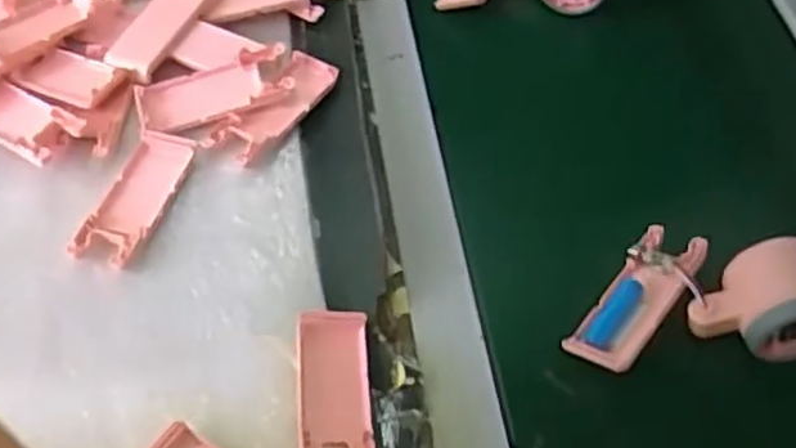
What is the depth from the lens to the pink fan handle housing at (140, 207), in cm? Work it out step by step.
Edge pixels: (161, 132), (76, 257)
True size across the view ≈ 9.5 cm
Size in the image = sqrt((161 - 76)^2 + (257 - 132)^2) = 151 px
Focal length ≈ 870 px
Depth = focal length * true size / size in the image = 870 * 9.5 / 151 = 54.7 cm
